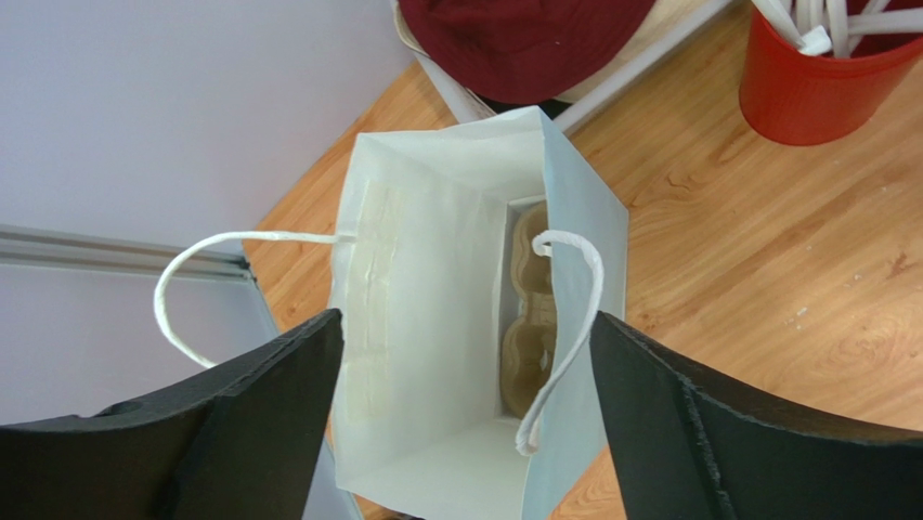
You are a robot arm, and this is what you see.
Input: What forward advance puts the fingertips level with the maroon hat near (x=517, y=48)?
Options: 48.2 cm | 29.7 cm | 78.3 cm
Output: 29.7 cm
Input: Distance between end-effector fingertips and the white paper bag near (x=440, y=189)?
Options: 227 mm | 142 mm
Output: 227 mm
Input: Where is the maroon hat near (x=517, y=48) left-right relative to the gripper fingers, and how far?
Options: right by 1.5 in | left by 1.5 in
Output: right by 1.5 in
